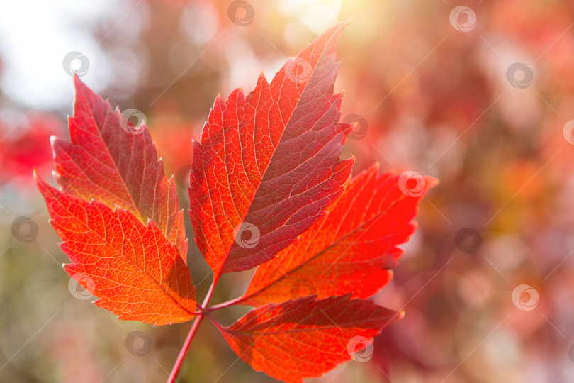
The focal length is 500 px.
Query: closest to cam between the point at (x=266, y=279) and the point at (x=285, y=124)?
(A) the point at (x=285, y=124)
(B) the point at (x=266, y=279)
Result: A
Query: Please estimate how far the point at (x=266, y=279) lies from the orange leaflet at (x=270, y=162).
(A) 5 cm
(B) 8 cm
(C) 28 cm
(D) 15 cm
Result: A
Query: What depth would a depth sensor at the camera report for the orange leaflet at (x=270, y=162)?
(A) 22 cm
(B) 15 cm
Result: B
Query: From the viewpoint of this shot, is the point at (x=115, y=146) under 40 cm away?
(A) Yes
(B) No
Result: A
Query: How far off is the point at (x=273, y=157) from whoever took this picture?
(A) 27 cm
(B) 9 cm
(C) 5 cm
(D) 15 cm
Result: D
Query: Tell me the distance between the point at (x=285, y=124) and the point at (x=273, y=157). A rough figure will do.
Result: 1 cm
